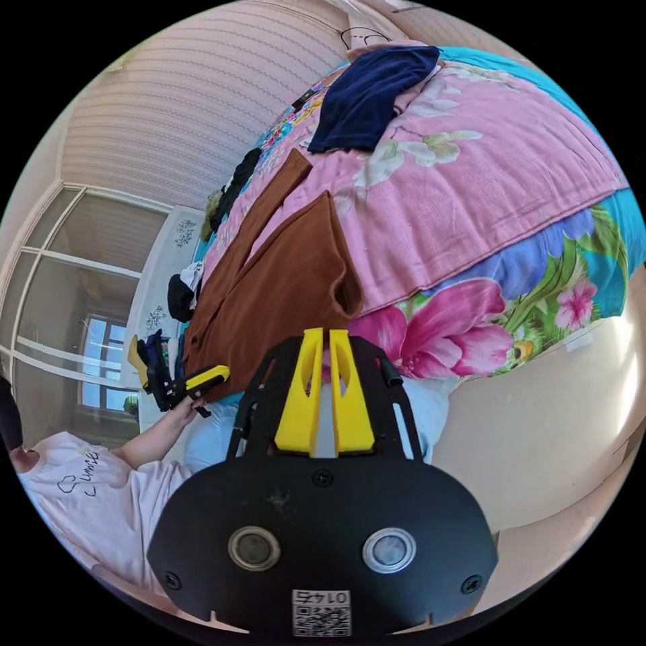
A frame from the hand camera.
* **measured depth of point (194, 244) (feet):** 5.3
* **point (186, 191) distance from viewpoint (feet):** 4.6
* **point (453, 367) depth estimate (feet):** 0.6
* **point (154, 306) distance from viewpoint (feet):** 4.0
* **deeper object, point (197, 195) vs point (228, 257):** point (197, 195)
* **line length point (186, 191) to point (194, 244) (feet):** 2.2
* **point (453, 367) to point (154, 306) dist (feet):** 6.2
